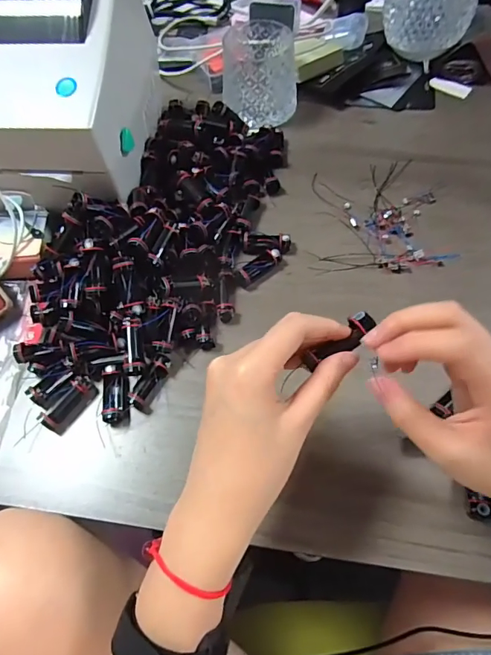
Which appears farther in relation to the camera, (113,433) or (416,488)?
(113,433)

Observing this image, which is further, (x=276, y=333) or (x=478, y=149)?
(x=478, y=149)

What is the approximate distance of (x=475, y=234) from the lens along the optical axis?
44.0cm

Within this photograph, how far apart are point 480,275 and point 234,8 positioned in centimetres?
54.6

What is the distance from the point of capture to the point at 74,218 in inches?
15.42

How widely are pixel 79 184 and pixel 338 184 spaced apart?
26.4 centimetres

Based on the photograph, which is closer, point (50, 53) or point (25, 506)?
point (25, 506)

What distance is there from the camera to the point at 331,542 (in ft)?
1.070

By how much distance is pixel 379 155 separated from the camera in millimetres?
503

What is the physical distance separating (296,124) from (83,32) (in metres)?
0.256

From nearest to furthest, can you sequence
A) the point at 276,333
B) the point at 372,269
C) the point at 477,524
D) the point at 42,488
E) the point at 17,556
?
the point at 276,333 → the point at 17,556 → the point at 477,524 → the point at 42,488 → the point at 372,269

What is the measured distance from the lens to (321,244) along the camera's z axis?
0.445 meters

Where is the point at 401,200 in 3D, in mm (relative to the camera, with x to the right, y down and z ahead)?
(163, -133, 467)

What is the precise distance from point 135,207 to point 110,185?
1.12 inches

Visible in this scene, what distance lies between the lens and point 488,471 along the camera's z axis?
0.240 metres

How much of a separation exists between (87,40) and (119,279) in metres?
0.204

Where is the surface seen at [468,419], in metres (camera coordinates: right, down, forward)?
(0.119, 0.049, 0.238)

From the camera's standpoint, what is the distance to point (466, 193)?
470mm

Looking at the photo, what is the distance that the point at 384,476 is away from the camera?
13.41 inches

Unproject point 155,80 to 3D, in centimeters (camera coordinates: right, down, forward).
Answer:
(-10.1, -27.6, 49.6)

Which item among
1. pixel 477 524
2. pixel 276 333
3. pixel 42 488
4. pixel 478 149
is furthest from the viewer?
pixel 478 149

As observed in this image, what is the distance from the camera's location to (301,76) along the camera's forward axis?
0.541 meters

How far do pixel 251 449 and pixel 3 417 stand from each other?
0.833 feet
